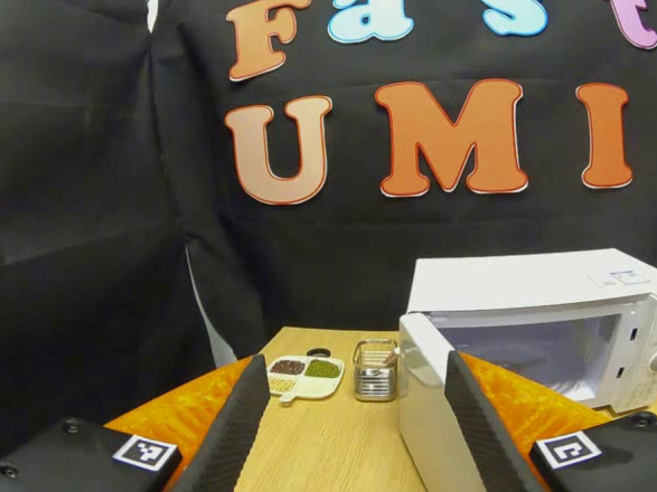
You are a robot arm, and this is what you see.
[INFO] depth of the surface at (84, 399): 26.6 in
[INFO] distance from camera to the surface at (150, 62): 39.6 in
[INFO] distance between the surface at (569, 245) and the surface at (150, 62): 58.7 in
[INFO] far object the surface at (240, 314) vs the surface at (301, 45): the surface at (240, 314)
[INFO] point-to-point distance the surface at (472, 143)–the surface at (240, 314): 38.7 in
